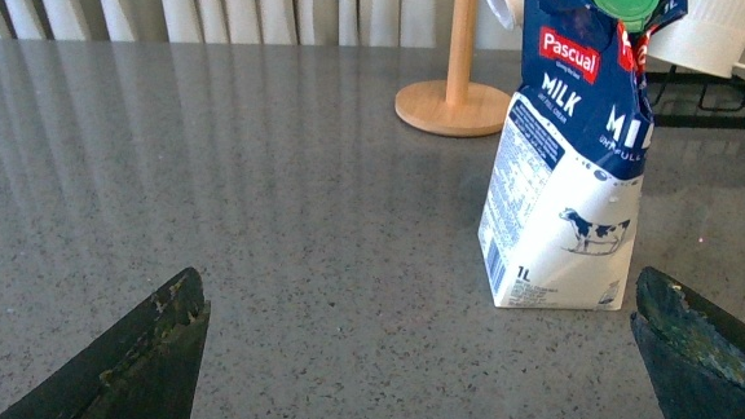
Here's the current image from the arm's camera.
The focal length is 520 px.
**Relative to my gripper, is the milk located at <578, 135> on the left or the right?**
right

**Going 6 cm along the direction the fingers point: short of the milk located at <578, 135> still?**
Yes

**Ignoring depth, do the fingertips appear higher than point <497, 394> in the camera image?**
Yes

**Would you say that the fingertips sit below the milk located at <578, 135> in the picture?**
Yes

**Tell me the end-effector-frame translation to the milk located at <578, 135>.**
9.2 cm right; 3.9 cm down; 14.0 cm forward

